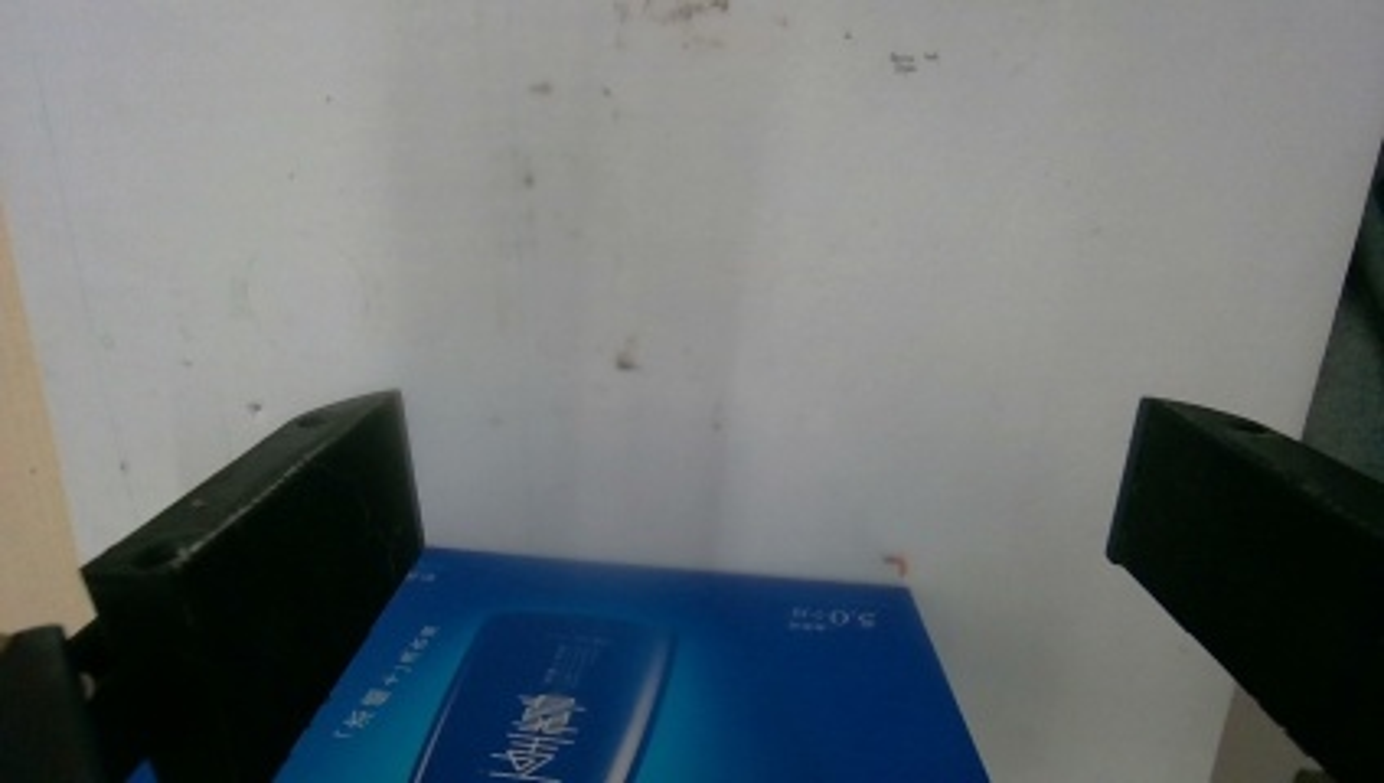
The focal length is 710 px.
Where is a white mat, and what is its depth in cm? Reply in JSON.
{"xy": [736, 246], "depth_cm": 26.0}
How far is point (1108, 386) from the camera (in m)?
0.264
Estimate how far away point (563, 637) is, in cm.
23.8
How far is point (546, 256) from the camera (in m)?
0.265
